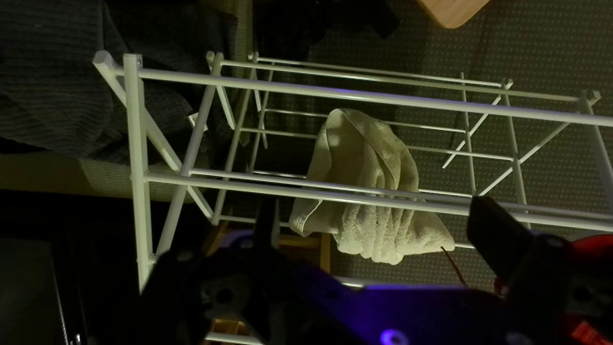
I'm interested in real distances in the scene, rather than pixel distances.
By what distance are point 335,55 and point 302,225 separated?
32.00 inches

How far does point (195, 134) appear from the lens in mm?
601

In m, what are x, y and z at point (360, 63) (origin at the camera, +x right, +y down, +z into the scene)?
(0.196, -0.419, 1.341)

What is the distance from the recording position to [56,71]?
0.569m

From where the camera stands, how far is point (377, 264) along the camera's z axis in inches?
64.15

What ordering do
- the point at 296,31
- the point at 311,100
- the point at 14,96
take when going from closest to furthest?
the point at 14,96 < the point at 296,31 < the point at 311,100

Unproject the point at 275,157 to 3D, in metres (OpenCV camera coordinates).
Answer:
(-0.141, -0.065, 1.466)

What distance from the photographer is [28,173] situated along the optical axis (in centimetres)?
79.6

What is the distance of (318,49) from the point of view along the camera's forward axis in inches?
52.44

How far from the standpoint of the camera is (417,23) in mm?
1279

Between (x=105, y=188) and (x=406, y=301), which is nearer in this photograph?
(x=406, y=301)

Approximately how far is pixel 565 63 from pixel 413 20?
1.968ft

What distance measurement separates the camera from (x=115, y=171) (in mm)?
779

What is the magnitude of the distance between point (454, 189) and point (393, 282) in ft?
1.736

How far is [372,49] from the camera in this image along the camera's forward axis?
4.328 ft

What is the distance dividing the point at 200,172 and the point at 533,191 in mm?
1471

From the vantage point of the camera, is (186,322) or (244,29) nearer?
(186,322)

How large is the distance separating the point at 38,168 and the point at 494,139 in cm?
148.9

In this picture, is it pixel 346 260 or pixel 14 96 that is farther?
pixel 346 260

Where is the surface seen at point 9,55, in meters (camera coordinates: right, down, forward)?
(-0.457, -0.181, 0.537)

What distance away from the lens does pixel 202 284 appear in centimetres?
10.8

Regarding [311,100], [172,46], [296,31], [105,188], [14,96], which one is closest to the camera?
[14,96]

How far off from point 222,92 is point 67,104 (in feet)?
0.951
